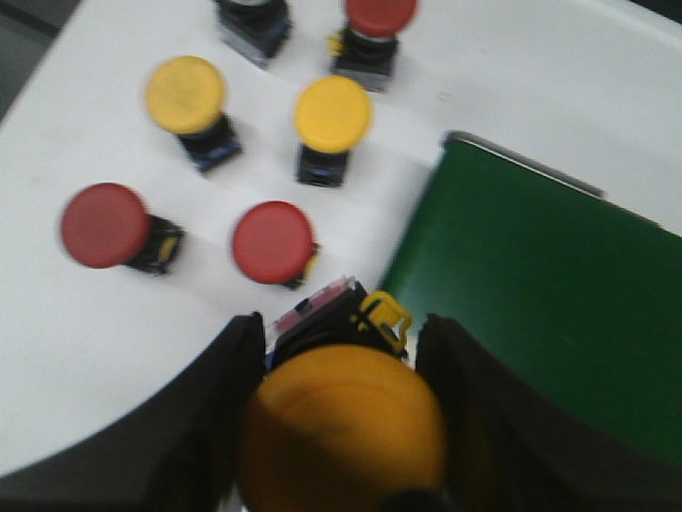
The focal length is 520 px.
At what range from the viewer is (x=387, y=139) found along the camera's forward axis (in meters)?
0.324

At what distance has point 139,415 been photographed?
0.078 meters

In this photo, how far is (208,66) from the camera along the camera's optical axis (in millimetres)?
245

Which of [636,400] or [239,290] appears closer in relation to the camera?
[636,400]

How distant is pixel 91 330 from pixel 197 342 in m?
0.059

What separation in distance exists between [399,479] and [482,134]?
273mm

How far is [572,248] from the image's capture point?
249mm

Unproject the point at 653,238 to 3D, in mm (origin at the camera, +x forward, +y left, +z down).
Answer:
(252, -149, 3)

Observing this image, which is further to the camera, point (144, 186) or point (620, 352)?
point (144, 186)

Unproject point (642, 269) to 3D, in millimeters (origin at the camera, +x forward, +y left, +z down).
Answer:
(250, -142, 18)

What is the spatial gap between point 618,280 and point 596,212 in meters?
0.033

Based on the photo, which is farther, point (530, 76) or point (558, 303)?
point (530, 76)

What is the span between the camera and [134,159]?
31.1cm

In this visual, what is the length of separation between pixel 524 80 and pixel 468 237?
145 millimetres

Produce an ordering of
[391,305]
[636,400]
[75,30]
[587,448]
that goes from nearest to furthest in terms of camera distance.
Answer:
[587,448]
[391,305]
[636,400]
[75,30]

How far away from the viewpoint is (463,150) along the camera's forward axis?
253 mm

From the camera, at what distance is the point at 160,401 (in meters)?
0.082

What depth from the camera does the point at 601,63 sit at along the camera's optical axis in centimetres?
34.2

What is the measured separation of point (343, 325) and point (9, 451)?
26.2 cm

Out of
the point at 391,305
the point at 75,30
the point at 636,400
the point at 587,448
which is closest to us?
the point at 587,448

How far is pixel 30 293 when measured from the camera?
0.295 m

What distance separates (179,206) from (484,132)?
0.630ft

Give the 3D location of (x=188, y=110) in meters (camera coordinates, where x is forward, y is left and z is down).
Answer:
(0.241, 0.071, -0.056)
